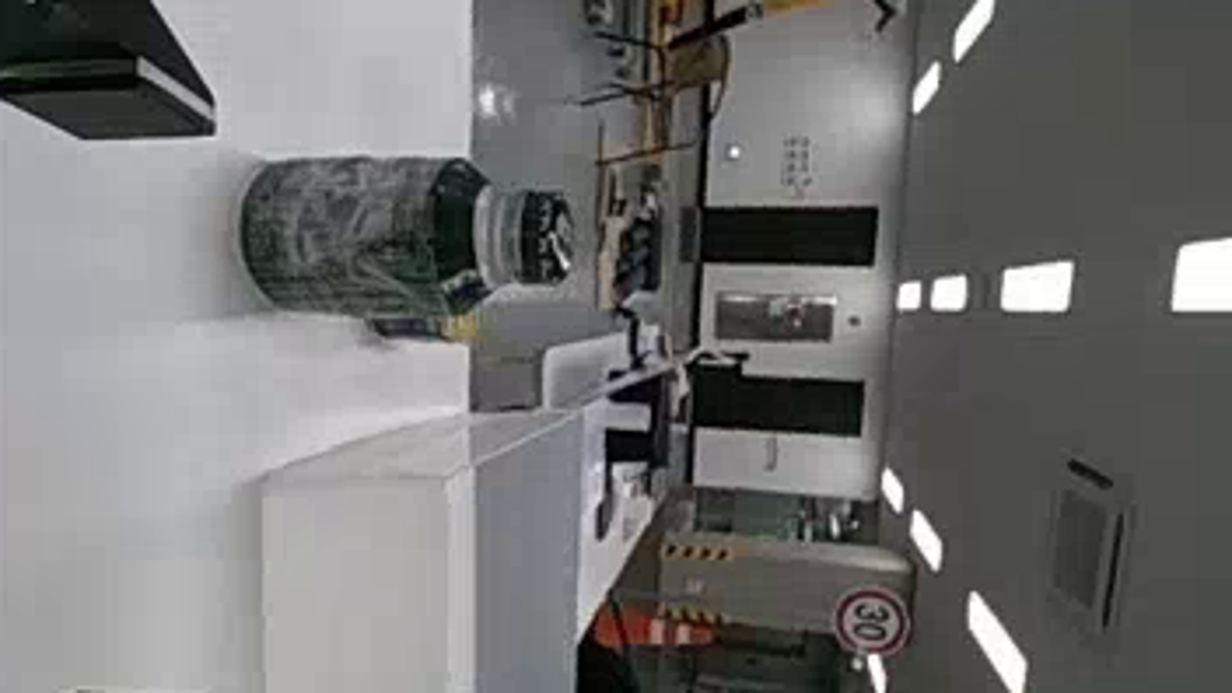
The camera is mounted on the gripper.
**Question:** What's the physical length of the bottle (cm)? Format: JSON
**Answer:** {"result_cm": 13.5}

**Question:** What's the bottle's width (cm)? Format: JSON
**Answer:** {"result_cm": 6.5}

